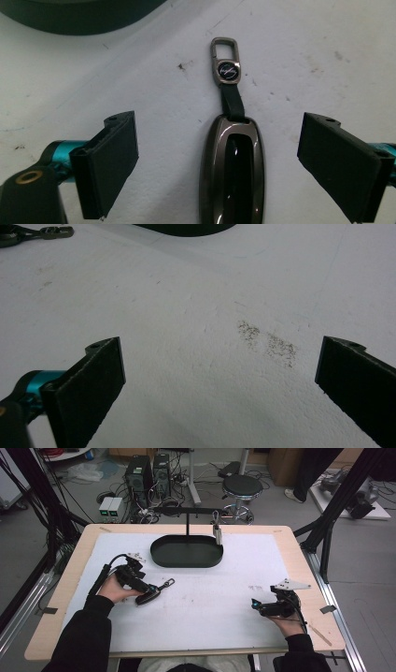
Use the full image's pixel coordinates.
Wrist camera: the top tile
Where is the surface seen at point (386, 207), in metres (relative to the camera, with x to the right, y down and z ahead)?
(0.140, 0.071, 0.151)

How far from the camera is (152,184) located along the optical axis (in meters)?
0.129

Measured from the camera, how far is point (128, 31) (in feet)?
0.518

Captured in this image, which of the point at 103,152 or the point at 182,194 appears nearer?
the point at 103,152

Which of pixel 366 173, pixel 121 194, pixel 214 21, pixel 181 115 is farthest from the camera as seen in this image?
pixel 214 21

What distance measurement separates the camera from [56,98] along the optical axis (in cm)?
13.4

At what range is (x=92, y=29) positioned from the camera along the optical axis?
0.146m

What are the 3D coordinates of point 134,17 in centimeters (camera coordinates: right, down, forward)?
(-4.9, -7.4, 15.6)

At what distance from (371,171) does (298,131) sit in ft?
0.329

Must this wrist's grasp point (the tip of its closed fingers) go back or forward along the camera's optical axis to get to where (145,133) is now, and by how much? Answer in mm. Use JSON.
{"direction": "forward", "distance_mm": 24}

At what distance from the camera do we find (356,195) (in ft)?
0.215

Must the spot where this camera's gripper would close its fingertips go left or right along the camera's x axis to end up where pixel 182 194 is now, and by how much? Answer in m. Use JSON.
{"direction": "left", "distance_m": 0.020}

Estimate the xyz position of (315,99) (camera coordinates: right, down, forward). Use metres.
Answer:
(0.099, -0.011, 0.169)

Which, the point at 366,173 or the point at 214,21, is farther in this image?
the point at 214,21

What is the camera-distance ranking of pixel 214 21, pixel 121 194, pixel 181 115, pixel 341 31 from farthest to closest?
pixel 341 31 → pixel 214 21 → pixel 181 115 → pixel 121 194

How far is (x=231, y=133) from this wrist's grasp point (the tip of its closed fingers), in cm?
2.1

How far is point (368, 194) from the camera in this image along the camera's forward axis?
6.2cm

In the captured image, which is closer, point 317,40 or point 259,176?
point 259,176

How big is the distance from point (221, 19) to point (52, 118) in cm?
15.1

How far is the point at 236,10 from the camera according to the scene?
7.20 inches

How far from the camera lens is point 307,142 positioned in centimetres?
9.2

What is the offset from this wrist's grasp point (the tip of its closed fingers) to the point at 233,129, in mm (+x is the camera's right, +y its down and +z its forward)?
(13, 4, 16)

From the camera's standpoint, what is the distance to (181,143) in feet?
0.459

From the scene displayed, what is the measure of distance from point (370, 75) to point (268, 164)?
0.138m

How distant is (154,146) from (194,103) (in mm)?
42

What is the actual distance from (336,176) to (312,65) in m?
0.134

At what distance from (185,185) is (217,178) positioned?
2.4 centimetres
